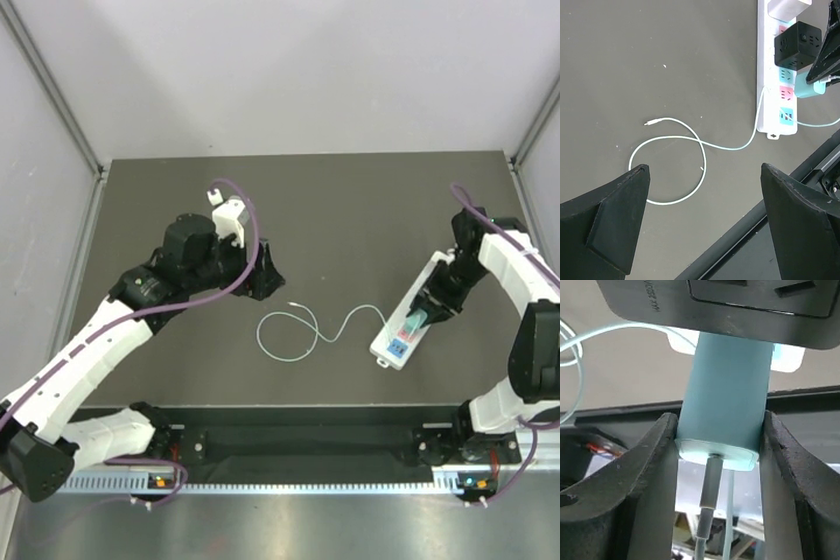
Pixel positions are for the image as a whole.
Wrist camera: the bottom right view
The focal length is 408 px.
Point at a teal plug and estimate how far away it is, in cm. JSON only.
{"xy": [728, 384], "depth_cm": 13.0}
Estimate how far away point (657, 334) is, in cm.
29.9
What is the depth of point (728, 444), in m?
0.12
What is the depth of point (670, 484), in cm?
12.3
